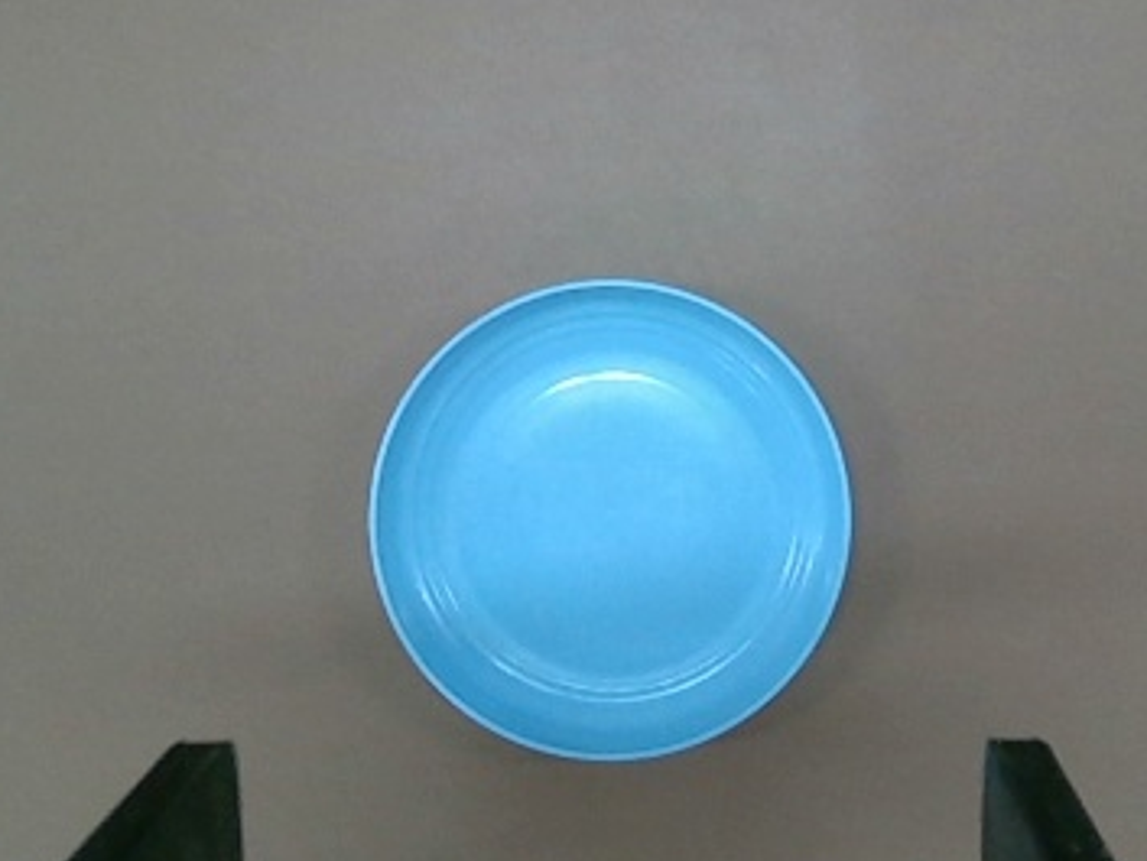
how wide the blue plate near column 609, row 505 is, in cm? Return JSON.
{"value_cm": 20}

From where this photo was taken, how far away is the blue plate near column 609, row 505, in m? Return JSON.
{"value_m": 0.54}

